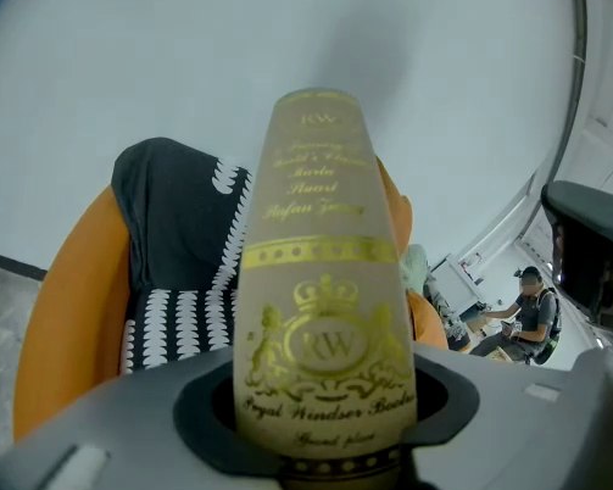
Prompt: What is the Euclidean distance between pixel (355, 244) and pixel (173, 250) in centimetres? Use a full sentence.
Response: Taking depth into account, pixel (355, 244) and pixel (173, 250) are 40.2 centimetres apart.

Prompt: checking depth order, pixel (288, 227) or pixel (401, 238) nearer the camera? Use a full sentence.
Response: Of pixel (288, 227) and pixel (401, 238), the shallower in depth is pixel (288, 227).

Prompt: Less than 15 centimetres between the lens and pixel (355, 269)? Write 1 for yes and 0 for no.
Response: 1

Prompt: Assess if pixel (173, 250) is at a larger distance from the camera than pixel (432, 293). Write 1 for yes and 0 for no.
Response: 0

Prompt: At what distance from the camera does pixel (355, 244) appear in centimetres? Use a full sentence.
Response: The distance between the camera and pixel (355, 244) comes out to 6.6 centimetres.

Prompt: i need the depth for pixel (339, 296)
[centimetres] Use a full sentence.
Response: From where the picture was taken, pixel (339, 296) is about 5.9 centimetres away.

